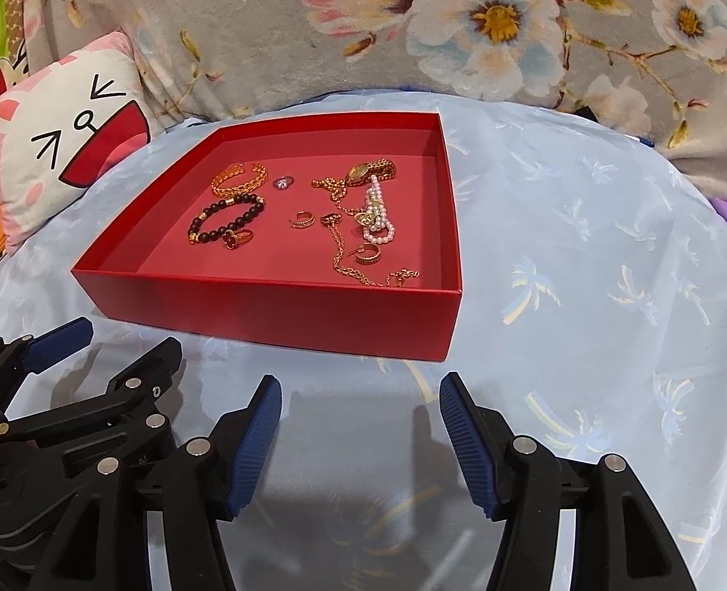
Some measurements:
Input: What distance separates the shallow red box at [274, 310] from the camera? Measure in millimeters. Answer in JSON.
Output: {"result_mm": 145}
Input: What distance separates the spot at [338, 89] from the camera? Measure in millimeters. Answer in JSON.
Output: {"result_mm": 445}
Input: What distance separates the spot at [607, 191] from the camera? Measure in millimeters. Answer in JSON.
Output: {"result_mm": 250}
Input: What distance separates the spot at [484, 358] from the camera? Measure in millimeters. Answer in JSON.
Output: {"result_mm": 155}
